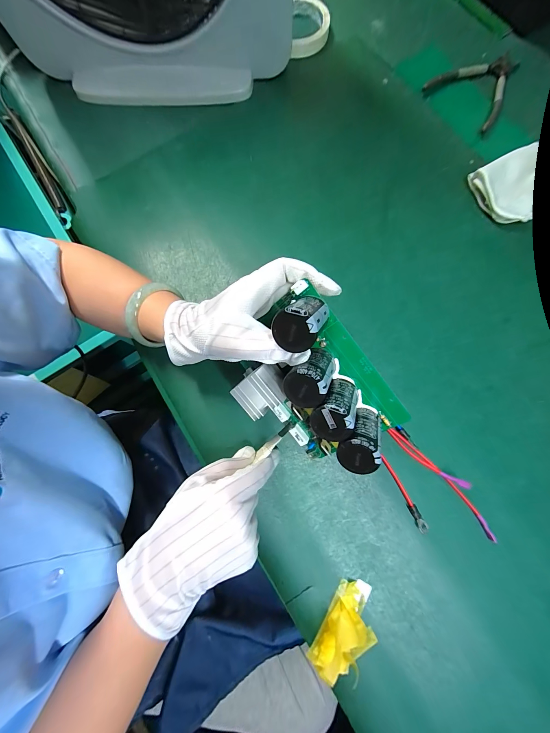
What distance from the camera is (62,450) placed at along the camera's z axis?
24.2cm

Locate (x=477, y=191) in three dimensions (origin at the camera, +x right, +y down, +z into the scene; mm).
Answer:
(259, -224, 343)

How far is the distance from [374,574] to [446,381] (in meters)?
0.222

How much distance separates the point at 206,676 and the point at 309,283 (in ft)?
1.599

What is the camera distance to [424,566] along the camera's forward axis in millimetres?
276

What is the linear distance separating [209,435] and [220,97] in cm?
46.2

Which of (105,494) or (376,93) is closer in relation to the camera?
(105,494)

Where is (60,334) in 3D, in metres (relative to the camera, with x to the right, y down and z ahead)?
(-0.221, -0.033, 0.276)

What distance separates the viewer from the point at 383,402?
248 millimetres

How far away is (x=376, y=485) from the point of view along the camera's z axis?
0.293 m

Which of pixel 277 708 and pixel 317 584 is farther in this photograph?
pixel 277 708

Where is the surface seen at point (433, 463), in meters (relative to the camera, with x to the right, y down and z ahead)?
(0.173, 0.105, 0.291)

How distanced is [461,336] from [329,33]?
490 mm

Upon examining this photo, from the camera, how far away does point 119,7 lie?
0.314 metres

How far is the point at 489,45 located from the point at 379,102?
19.4cm

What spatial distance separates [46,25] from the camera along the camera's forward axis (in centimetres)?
32.4

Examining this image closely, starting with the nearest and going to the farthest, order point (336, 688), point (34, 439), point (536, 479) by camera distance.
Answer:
point (34, 439) → point (336, 688) → point (536, 479)

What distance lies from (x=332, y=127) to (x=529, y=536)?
549 mm

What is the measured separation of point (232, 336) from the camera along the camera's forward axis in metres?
0.222

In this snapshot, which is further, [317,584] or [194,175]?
[194,175]

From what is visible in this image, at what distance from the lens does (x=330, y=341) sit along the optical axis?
0.243m

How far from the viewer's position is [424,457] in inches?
11.49

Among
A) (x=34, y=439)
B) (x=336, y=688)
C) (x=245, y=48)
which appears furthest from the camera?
(x=245, y=48)
